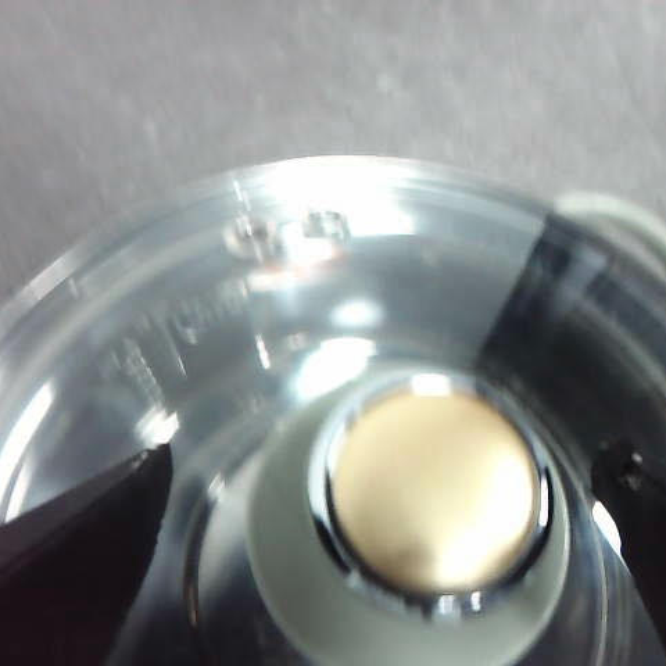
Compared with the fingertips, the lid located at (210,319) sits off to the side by 6.4 centimetres left.
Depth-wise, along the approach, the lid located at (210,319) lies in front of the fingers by 10.2 centimetres.
